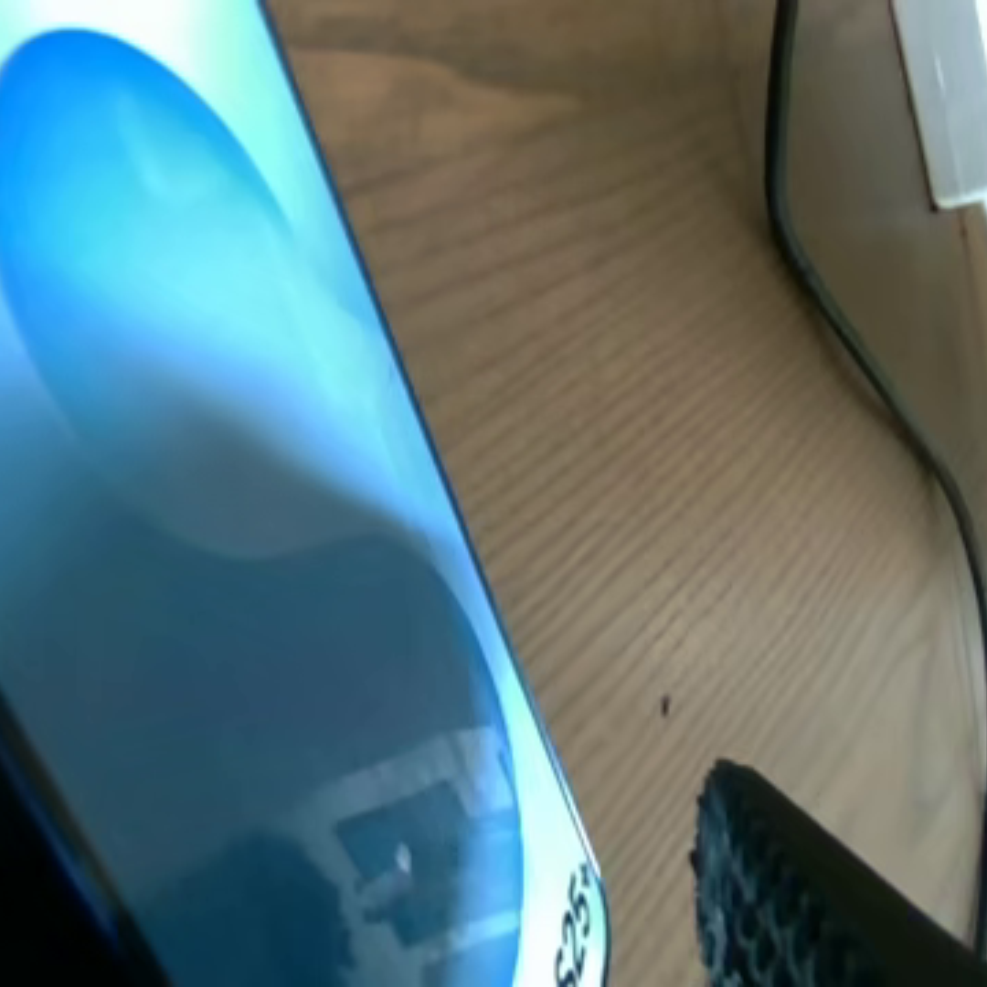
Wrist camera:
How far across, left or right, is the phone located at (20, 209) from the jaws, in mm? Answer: 33mm to the left
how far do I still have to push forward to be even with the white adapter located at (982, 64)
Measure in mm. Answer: 244mm
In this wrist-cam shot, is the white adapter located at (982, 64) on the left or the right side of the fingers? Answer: right
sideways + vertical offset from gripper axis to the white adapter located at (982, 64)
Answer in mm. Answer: 162mm to the right, 72mm up
